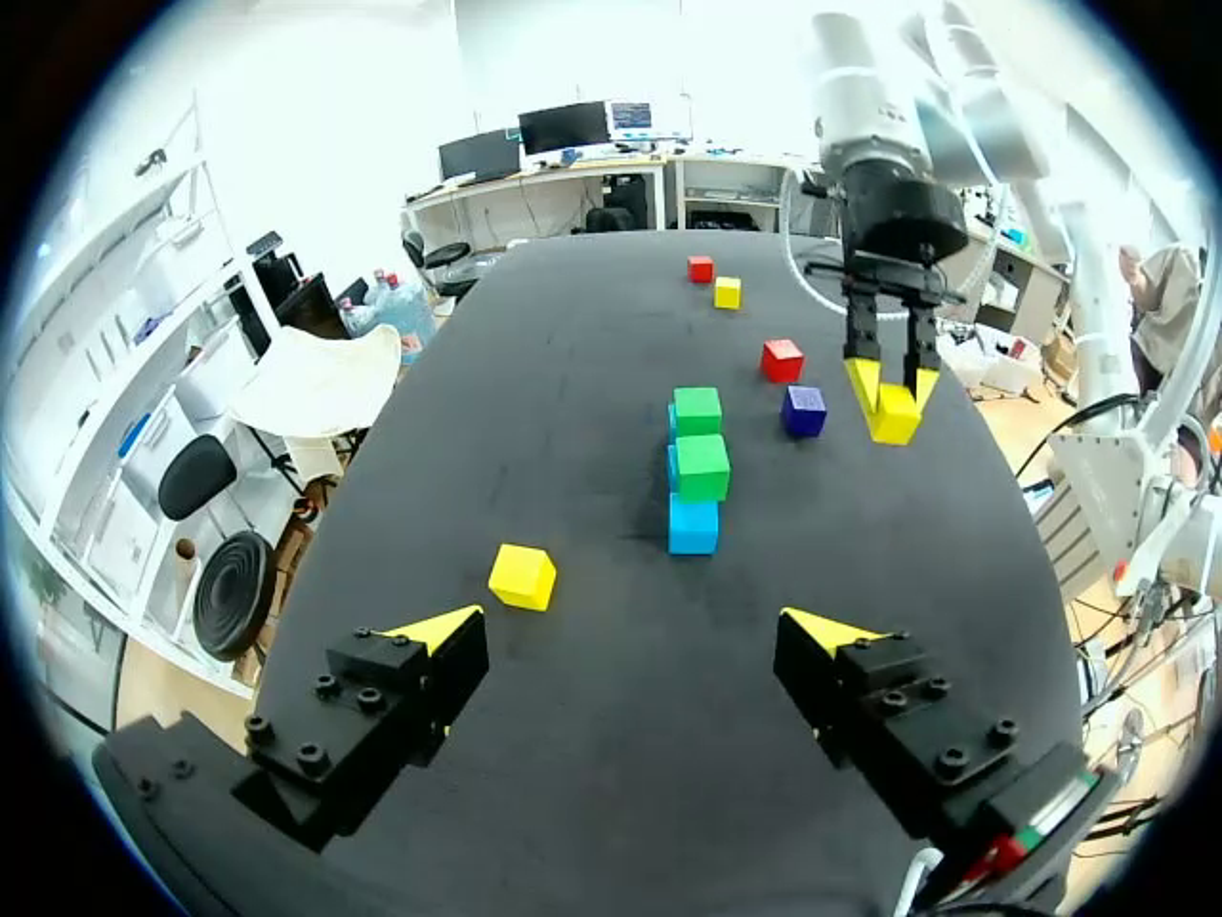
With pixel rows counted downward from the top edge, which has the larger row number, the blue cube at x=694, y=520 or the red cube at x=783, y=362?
the blue cube
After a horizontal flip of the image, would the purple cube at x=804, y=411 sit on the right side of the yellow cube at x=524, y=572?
no
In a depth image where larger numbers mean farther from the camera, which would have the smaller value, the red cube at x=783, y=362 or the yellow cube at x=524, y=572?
the yellow cube
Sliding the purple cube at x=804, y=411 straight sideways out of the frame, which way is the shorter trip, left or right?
right
